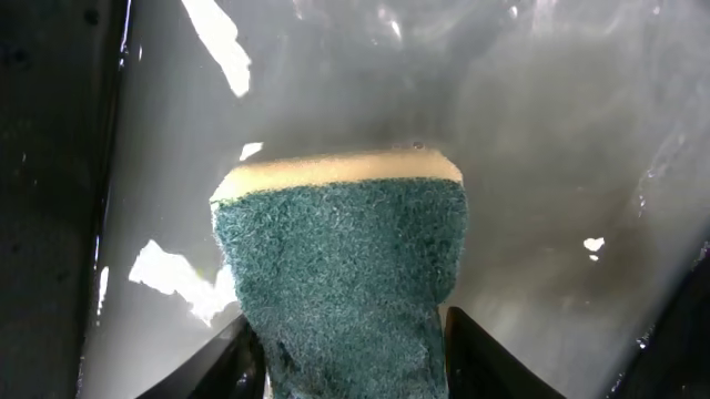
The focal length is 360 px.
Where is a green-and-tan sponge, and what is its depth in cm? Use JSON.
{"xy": [341, 226], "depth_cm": 7.0}
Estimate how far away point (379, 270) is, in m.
0.073
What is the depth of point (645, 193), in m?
0.104
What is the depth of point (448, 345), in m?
0.088
